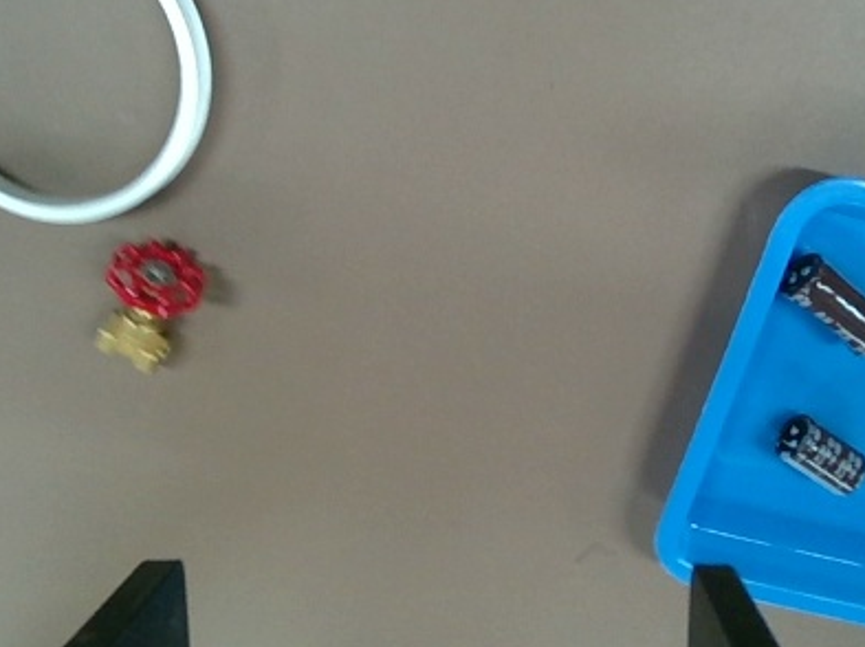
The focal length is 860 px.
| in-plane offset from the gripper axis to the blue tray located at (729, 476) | 16 cm right, 9 cm down |
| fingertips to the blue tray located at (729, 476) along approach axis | 36 cm |
